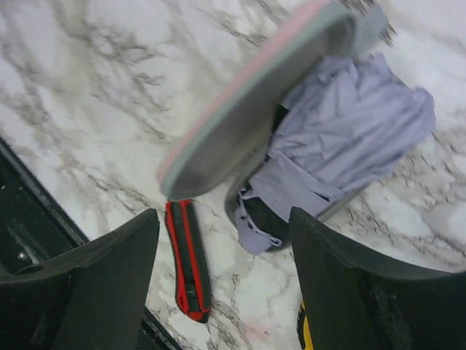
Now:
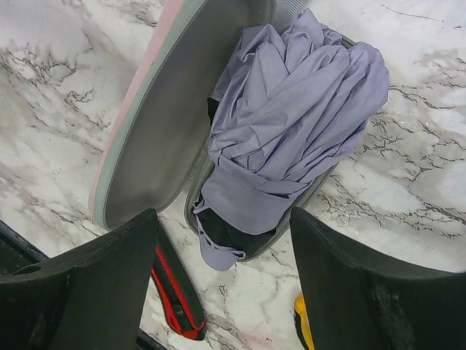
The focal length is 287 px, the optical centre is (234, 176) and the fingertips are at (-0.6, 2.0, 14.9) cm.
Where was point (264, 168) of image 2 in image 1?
[319, 171]
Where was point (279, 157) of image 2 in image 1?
[336, 163]
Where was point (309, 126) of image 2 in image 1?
[368, 144]
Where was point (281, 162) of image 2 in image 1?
[336, 168]
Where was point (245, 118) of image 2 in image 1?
[313, 127]
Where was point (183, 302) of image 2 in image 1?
[197, 282]
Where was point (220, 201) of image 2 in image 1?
[270, 192]
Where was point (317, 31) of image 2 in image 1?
[385, 71]
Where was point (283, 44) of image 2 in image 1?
[358, 75]
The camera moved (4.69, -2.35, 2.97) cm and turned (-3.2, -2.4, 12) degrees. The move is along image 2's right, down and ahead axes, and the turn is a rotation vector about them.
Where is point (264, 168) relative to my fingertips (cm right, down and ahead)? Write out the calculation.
In image 1: (319, 171)
Lens distortion: small
With the camera's turn undone = (319, 171) rotated by (3.2, 2.4, -12) degrees = (328, 136)
Disparity in x = 328 - 264 = 64 px
Pixels from centre = 328 - 234 = 94 px
Depth = (focal length × move right - pixels from centre × move ahead) / disparity = (287 × 4.69 - 94 × 2.97) / 64 = (1346.03 - 279.18) / 64 = 1066.85 / 64 = 16.7 cm
Right of the camera = (x - centre x) × depth / focal length = (264 - 234) × 16.7 / 287 = 1.7 cm
Down from the camera = (y - centre y) × depth / focal length = (168 - 176) × 16.7 / 287 = -0.5 cm
Offset = (right, down, depth) - fingertips = (1.7, -0.5, 16.7) - (-0.6, 2.0, 14.9) = (2.3, -2.5, 1.8) cm
Is that point where the fingertips would close? no
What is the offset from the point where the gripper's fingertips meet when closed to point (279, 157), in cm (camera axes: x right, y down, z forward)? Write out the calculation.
In image 1: (336, 163)
Lens distortion: small
With the camera's turn undone = (336, 163) rotated by (3.2, 2.4, -12) degrees = (344, 124)
Disparity in x = 344 - 279 = 65 px
Pixels from centre = 344 - 234 = 110 px
Depth = (focal length × move right - pixels from centre × move ahead) / disparity = (287 × 4.69 - 110 × 2.97) / 65 = (1346.03 - 326.7) / 65 = 1019.33 / 65 = 15.7 cm
Right of the camera = (x - centre x) × depth / focal length = (279 - 234) × 15.7 / 287 = 2.5 cm
Down from the camera = (y - centre y) × depth / focal length = (157 - 176) × 15.7 / 287 = -1.0 cm
Offset = (right, down, depth) - fingertips = (2.5, -1.0, 15.7) - (-0.6, 2.0, 14.9) = (3.1, -3.0, 0.8) cm
Is that point where the fingertips would close? no
